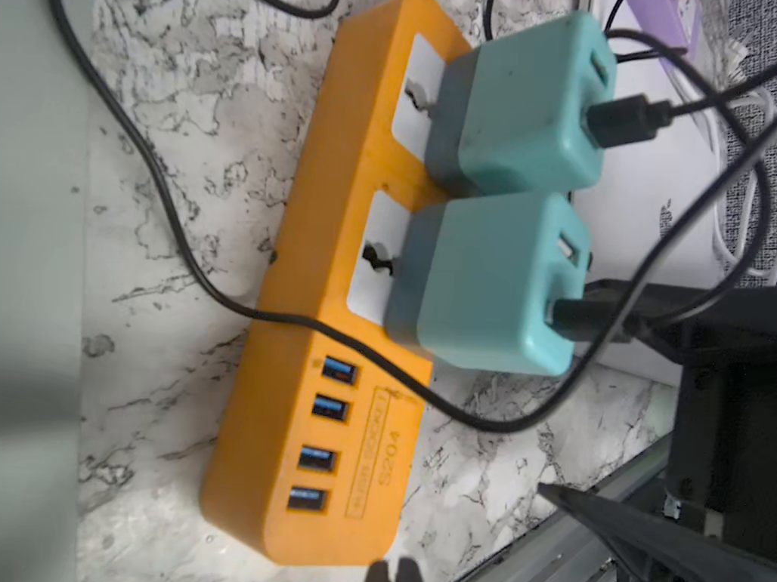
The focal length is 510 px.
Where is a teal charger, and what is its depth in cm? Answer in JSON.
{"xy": [493, 255], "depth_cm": 12.6}
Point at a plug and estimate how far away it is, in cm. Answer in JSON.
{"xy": [629, 120], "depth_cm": 12.1}
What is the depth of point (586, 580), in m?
0.316
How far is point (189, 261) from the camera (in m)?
0.131
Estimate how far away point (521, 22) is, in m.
0.253
